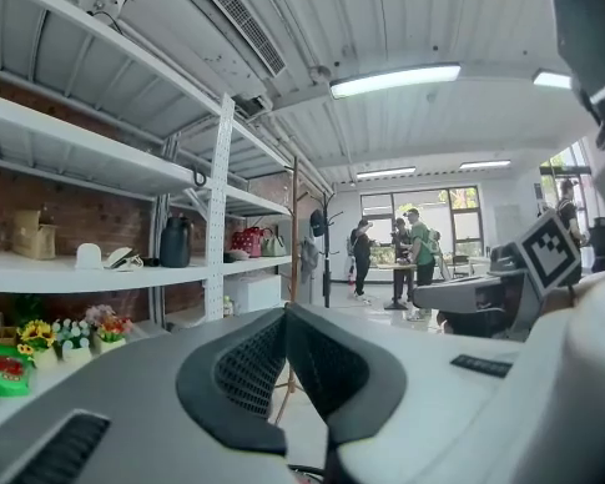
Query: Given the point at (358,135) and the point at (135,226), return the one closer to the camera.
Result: Should be the point at (135,226).
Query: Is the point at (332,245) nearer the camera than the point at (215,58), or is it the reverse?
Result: The point at (215,58), it seems.
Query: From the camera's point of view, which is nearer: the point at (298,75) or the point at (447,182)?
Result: The point at (298,75) sits closer.
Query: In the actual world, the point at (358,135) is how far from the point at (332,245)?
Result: Around 10.2 feet, point to point.
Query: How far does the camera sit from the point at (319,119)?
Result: Somewhere near 7.8 feet.
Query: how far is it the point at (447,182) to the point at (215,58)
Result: Just about 20.3 feet.
